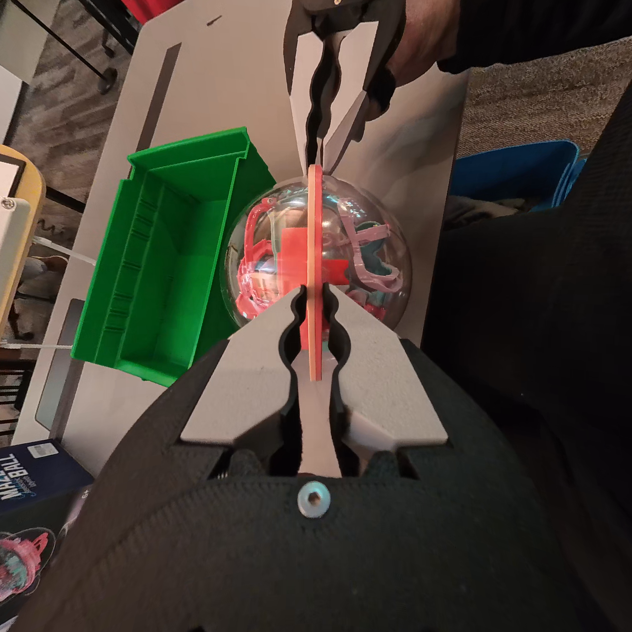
### At what distance from the camera does point (496,47) appear in metres? Roughly is fine. Format: JSON
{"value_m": 0.25}

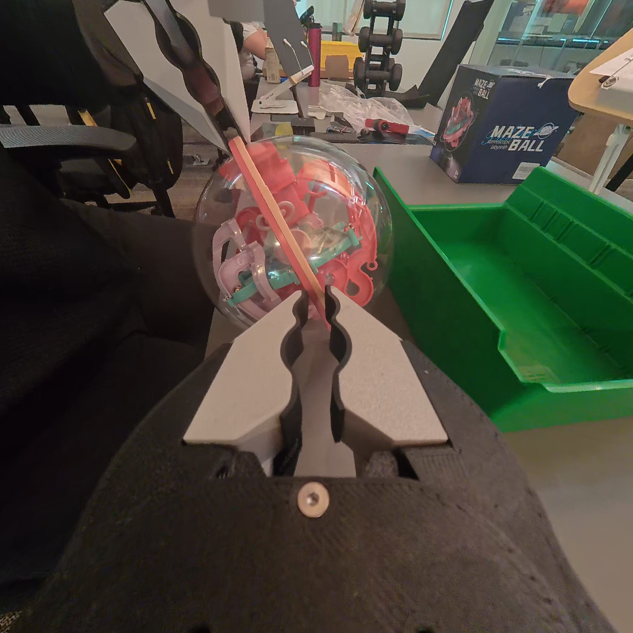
### At what distance from the camera does point (104,16) appear in metres? Roughly is fine. Format: JSON
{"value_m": 0.16}

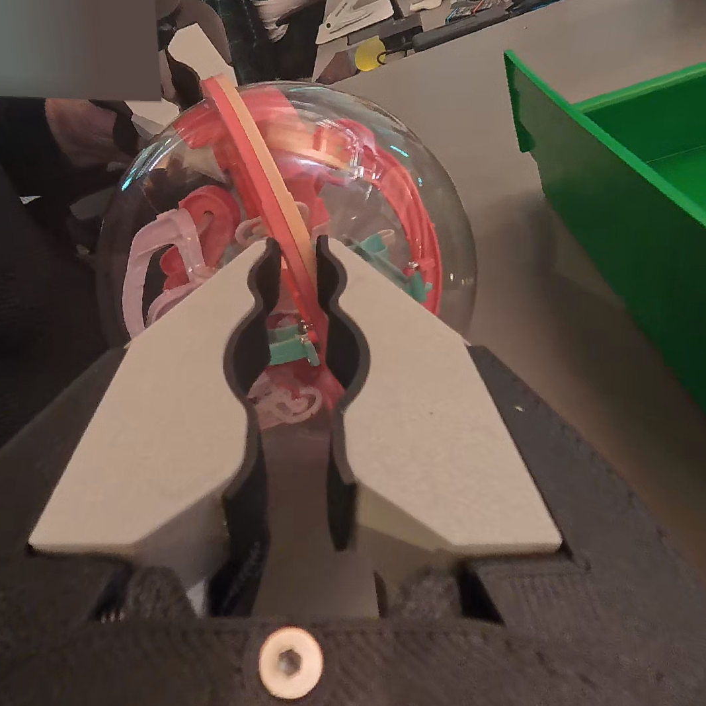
### At what distance from the camera does point (577,512) appear in metres? Roughly is fine. Format: JSON
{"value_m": 0.07}

